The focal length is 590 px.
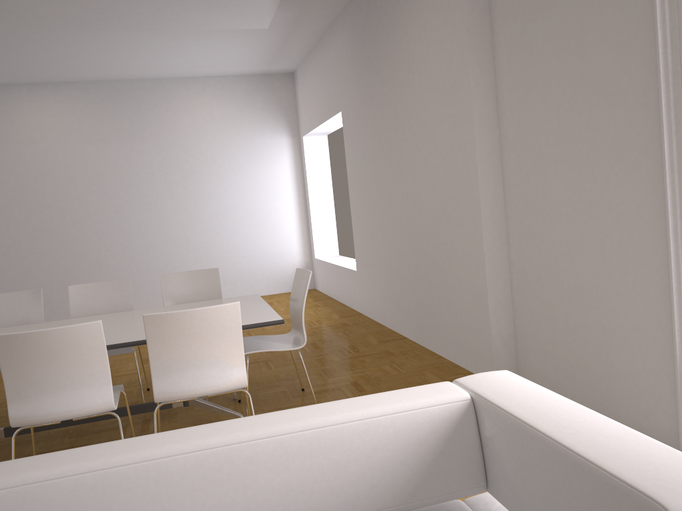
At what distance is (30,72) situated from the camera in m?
7.89

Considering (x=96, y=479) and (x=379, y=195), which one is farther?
(x=379, y=195)

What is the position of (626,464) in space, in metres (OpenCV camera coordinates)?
(0.52, 0.40, 1.08)

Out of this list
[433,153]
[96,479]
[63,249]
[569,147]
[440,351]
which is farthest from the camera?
[63,249]

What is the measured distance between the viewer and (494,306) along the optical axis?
4.11 meters

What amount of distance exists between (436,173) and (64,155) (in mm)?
6261

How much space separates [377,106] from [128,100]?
4.72 metres

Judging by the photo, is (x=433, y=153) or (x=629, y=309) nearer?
(x=629, y=309)

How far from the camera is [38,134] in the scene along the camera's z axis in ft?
28.0

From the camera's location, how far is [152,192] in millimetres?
8974

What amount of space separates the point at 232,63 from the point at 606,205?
21.6 feet

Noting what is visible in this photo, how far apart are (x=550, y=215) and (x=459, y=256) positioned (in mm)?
979

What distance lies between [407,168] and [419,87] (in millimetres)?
757

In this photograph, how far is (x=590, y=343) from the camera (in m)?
3.37

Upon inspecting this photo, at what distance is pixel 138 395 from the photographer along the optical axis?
4.70 metres

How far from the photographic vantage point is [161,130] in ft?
29.4

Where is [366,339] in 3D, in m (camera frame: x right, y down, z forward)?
(0.25, 0.95, 5.86)

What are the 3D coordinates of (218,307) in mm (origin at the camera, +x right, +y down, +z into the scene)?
(-612, 322, 2940)

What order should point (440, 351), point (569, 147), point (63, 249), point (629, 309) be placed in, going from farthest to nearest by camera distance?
point (63, 249) > point (440, 351) > point (569, 147) > point (629, 309)

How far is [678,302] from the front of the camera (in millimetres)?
2703

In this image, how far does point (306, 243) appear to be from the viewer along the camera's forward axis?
9624 millimetres

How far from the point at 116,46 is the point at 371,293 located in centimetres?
427

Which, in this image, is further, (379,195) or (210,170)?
(210,170)
